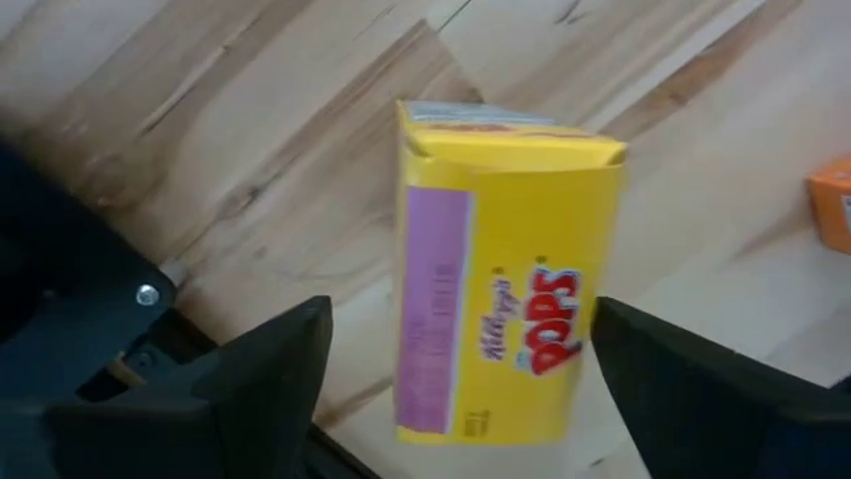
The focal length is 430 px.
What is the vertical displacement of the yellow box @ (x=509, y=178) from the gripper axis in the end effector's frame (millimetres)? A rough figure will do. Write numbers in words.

thirty-nine millimetres up

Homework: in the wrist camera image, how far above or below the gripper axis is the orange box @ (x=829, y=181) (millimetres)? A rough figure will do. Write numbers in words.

twelve millimetres up

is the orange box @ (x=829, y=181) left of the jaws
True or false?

false

